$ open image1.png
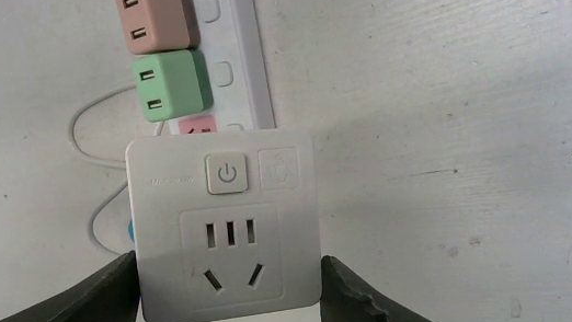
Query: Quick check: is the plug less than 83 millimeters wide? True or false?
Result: True.
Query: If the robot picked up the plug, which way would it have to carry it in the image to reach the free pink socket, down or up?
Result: Up.
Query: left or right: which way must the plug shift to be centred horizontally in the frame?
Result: Right.
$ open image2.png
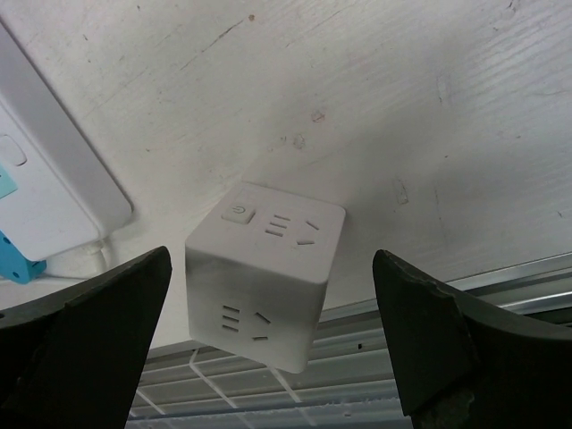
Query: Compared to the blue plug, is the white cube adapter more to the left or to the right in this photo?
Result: Right.
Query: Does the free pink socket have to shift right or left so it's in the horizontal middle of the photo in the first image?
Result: Right.
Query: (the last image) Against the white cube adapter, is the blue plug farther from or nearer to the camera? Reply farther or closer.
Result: Farther.
